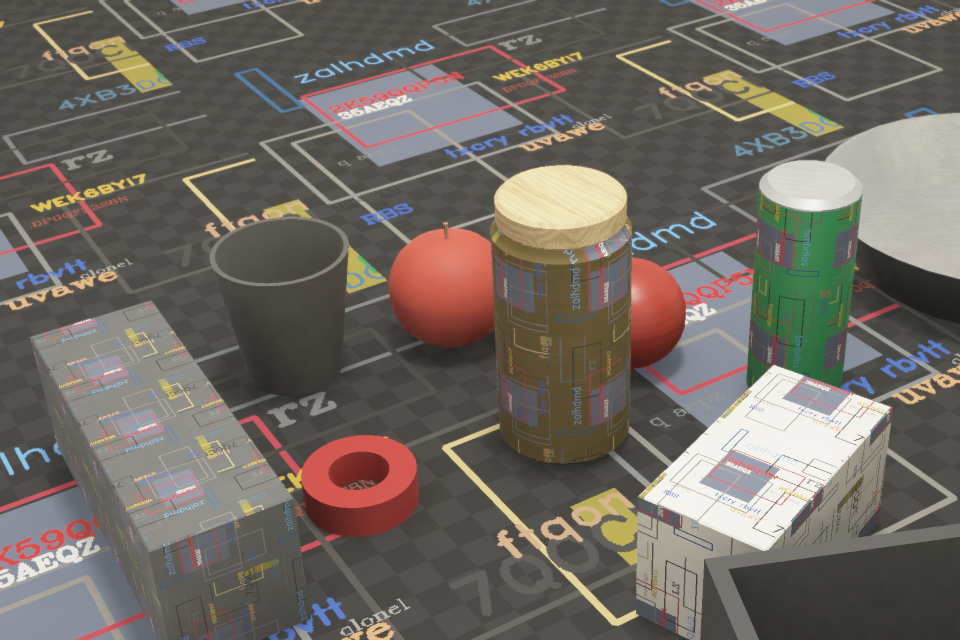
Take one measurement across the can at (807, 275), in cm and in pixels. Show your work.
Physical size ≈ 5.1 cm
Edges: (753, 272), (852, 279)
Size in the image = sqrt((852 - 753)^2 + (279 - 272)^2) = 99 px
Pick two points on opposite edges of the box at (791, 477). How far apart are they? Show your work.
Physical size ≈ 14.9 cm
Edges: (646, 618), (871, 400)
Size in the image = sqrt((871 - 646)^2 + (618 - 400)^2) = 313 px
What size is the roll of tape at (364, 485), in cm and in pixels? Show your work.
Physical size ≈ 5.8 cm
Edges: (303, 491), (417, 481)
Size in the image = sqrt((417 - 303)^2 + (491 - 481)^2) = 114 px
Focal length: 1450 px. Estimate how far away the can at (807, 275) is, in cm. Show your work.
Distance = focal length * physical size / size in the image = 1450 * 5.1 / 99 = 74.7 cm
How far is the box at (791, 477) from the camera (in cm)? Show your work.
Distance = focal length * physical size / size in the image = 1450 * 14.9 / 313 = 69.0 cm
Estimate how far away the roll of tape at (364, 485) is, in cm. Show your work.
Distance = focal length * physical size / size in the image = 1450 * 5.8 / 114 = 73.8 cm
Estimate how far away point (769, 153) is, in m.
1.082
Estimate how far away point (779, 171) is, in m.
0.766
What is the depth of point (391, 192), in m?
1.056
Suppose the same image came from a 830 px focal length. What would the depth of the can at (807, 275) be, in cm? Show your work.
Distance = focal length * physical size / size in the image = 830 * 5.1 / 99 = 42.8 cm
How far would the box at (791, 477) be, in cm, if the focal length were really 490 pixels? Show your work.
Distance = focal length * physical size / size in the image = 490 * 14.9 / 313 = 23.3 cm
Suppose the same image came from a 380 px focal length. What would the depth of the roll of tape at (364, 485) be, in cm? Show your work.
Distance = focal length * physical size / size in the image = 380 * 5.8 / 114 = 19.3 cm
